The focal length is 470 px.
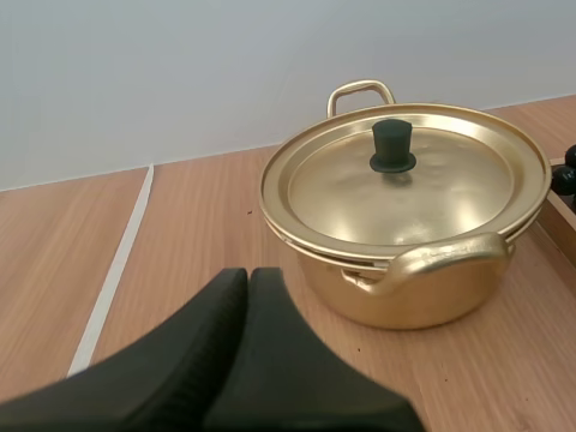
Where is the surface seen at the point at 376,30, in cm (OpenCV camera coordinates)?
(8.4, -17.6, 42.9)

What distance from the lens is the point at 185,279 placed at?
0.35 metres

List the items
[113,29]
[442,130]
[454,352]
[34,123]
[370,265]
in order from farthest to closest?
[34,123] → [113,29] → [442,130] → [454,352] → [370,265]

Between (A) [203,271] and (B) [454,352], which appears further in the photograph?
(A) [203,271]

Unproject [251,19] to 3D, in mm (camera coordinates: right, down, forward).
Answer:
(-33, -180, 419)

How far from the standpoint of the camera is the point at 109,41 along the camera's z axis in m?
0.43

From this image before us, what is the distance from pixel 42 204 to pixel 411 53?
1.305ft

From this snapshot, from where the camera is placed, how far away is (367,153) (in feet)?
0.98

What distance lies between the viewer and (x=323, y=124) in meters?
0.34

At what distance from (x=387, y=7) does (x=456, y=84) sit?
0.363 ft

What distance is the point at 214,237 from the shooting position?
15.09 inches

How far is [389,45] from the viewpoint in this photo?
1.435 feet

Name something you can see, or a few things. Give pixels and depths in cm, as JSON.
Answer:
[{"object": "gold pot", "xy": [406, 216], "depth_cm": 24.3}, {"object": "black knob", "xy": [394, 144], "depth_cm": 26.4}]

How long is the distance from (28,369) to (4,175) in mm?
284

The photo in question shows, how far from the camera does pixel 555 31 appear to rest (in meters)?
0.43

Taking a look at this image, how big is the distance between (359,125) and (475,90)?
20.2 cm

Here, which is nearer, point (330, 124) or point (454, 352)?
point (454, 352)

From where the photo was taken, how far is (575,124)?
42.7 centimetres
